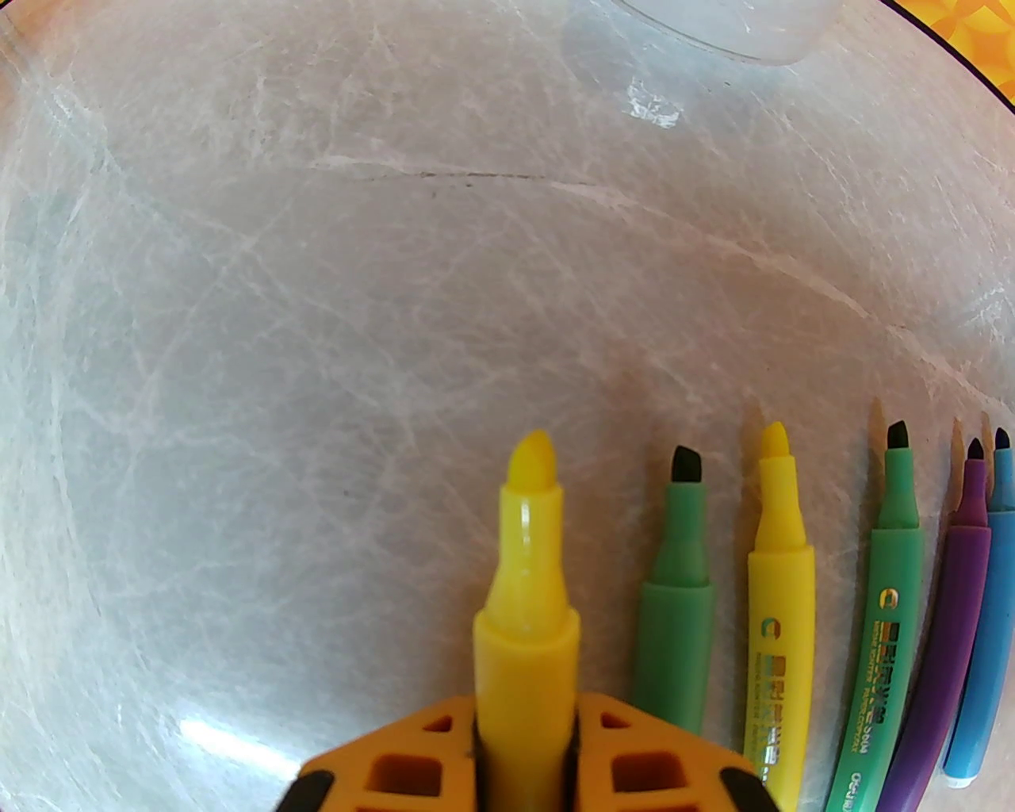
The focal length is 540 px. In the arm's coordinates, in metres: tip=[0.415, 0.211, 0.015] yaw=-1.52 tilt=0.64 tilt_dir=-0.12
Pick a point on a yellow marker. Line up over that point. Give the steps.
Yellow marker: at (526, 627)
Going straight down, the gripper lands at: (523, 700)
Error right in the image ≈ -0.003 m
Error up in the image ≈ 0.019 m
Image right, in the arm's axes = (cos(yaw), sin(yaw)) = (cos(-1.52), sin(-1.52)) = (0.051, -0.999)
Image up, in the arm's axes = (-sin(yaw), cos(yaw)) = (0.999, 0.051)
Move = error right × image right + error up × image up = -0.003 × (0.051, -0.999) + 0.019 × (0.999, 0.051) = (0.019, 0.004) m
Target = tip + move = (0.415, 0.211) + (0.019, 0.004) = (0.434, 0.215) m
Distance to move = √(0.019² + 0.004²) = 0.019 m
Lined up before the move (within 0.02 m)? 0.019 < 0.02, so yes
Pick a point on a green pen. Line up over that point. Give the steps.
Green pen: at (678, 593)
Going straight down, the gripper lands at: (523, 700)
Error right in the image ≈ 0.028 m
Error up in the image ≈ 0.020 m
Image right, in the arm's axes = (cos(yaw), sin(yaw)) = (cos(-1.52), sin(-1.52)) = (0.051, -0.999)
Image up, in the arm's axes = (-sin(yaw), cos(yaw)) = (0.999, 0.051)
Move = error right × image right + error up × image up = 0.028 × (0.051, -0.999) + 0.020 × (0.999, 0.051) = (0.021, -0.027) m
Target = tip + move = (0.415, 0.211) + (0.021, -0.027) = (0.436, 0.184) m
Distance to move = √(0.021² + (-0.027)²) = 0.034 m
Lined up before the move (within 0.02 m)? 0.034 ≥ 0.02, so no
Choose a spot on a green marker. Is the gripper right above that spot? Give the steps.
Green marker: at (893, 579)
Going straight down, the gripper lands at: (523, 700)
Error right in the image ≈ 0.088 m
Error up in the image ≈ 0.015 m
Image right, in the arm's axes = (cos(yaw), sin(yaw)) = (cos(-1.52), sin(-1.52)) = (0.051, -0.999)
Image up, in the arm's axes = (-sin(yaw), cos(yaw)) = (0.999, 0.051)
Move = error right × image right + error up × image up = 0.088 × (0.051, -0.999) + 0.015 × (0.999, 0.051) = (0.019, -0.087) m
Target = tip + move = (0.415, 0.211) + (0.019, -0.087) = (0.434, 0.124) m
Distance to move = √(0.019² + (-0.087)²) = 0.089 m
Lined up (within 0.02 m)? 0.089 ≥ 0.02, so no
